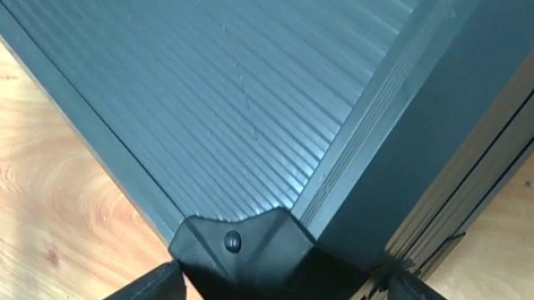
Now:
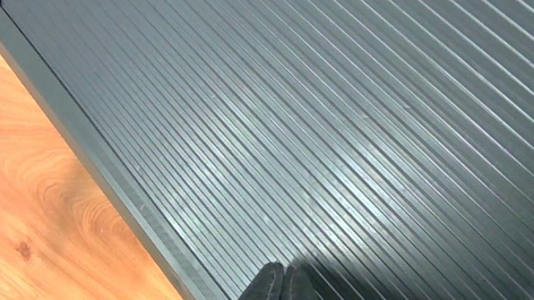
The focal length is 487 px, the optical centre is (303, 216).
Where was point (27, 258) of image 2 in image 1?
[56, 264]
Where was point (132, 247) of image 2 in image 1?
[130, 226]
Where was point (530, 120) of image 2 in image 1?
out of view
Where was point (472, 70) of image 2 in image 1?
out of view
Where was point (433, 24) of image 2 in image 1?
out of view
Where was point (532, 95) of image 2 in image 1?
out of view
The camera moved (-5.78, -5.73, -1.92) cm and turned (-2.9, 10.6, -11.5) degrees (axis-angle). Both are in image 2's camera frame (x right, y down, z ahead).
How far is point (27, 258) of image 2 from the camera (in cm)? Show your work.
Same point in image 1: (56, 264)
Lens distortion: small
With the camera's turn undone = (56, 264) rotated by (2.9, -10.6, 11.5) degrees = (-73, 178)
Parallax in x = -73 - 27 = -100 px
Pixels from centre = -73 - 303 = -376 px
Depth = (focal length * move right - pixels from centre * move ahead) / parallax = (487 * (-5.78) - (-376) * (-1.92)) / (-100) = (-2814.86 - 721.92) / (-100) = -3536.78 / (-100) = 35.4 cm
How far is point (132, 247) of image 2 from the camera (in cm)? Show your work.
Same point in image 1: (130, 226)
Lens distortion: small
With the camera's turn undone = (130, 226) rotated by (2.9, -10.6, 11.5) degrees = (24, 154)
Parallax in x = 24 - 132 = -108 px
Pixels from centre = 24 - 303 = -279 px
Depth = (focal length * move right - pixels from centre * move ahead) / parallax = (487 * (-5.78) - (-279) * (-1.92)) / (-108) = (-2814.86 - 535.68) / (-108) = -3350.54 / (-108) = 31.0 cm
